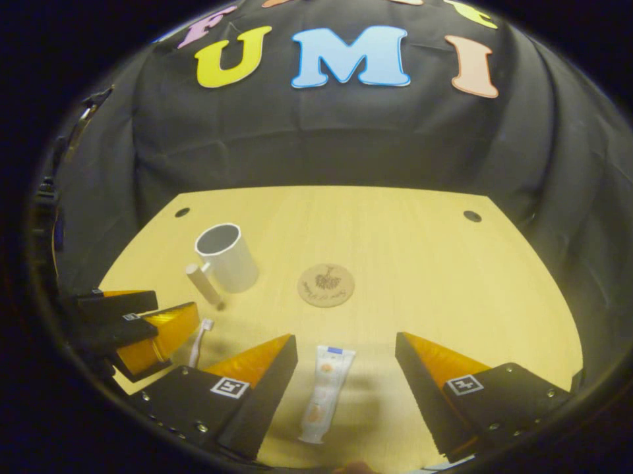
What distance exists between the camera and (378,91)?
451 millimetres

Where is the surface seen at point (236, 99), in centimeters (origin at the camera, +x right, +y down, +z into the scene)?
(-29.5, -52.7, 53.6)

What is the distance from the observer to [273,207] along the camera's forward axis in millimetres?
579

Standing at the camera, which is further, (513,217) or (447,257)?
(513,217)

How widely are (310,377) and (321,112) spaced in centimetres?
70.6

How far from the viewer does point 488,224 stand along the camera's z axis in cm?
41.6

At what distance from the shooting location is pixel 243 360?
4.01 inches

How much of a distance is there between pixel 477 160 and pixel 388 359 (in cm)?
67.8

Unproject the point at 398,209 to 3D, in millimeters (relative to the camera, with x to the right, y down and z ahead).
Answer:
(209, -83, 510)

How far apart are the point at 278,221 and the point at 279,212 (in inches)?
2.00

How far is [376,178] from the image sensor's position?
25.17 inches

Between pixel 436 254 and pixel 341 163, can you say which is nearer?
pixel 436 254

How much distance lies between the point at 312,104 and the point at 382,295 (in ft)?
2.023

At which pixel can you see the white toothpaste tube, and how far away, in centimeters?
(324, 393), 17.7 centimeters

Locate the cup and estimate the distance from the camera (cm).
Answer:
[227, 256], 27.1 cm

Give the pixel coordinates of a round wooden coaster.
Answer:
(326, 285)

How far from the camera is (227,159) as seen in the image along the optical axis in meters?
0.696

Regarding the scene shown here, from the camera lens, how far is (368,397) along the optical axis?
17.6cm

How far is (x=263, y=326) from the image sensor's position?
0.276 metres
